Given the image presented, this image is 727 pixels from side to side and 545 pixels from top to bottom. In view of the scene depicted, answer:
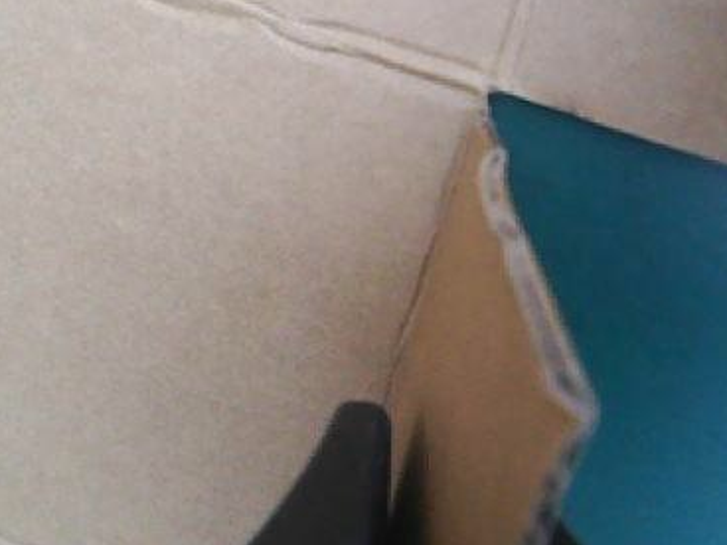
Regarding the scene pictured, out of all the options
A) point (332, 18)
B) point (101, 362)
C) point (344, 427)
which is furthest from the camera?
point (101, 362)

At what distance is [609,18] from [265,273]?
0.203ft

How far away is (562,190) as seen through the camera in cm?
13.3

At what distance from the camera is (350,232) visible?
14.3 cm

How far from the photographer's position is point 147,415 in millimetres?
159

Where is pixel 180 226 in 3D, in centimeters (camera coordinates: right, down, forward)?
(-2.8, -0.7, 14.9)

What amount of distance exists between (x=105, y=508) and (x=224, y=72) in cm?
7.6

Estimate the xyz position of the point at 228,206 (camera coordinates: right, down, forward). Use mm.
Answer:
(-20, -10, 146)

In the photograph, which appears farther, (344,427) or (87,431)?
(87,431)

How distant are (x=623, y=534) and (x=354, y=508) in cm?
6.7

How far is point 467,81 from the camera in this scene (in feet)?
0.43

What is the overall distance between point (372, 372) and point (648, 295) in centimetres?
4.2

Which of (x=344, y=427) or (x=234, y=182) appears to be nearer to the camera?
(x=344, y=427)

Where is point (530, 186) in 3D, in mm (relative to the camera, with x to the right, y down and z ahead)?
(23, -12, 134)

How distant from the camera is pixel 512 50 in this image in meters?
0.13

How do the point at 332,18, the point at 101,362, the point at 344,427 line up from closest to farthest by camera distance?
the point at 344,427 → the point at 332,18 → the point at 101,362

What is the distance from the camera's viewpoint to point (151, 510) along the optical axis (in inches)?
6.45

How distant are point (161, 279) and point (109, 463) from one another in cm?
3.4

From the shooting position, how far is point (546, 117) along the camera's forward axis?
13.1 centimetres

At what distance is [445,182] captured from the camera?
0.450 ft

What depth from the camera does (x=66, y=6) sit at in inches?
5.67

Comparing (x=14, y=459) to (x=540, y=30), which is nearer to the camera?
(x=540, y=30)

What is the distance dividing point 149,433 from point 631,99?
9.1 centimetres
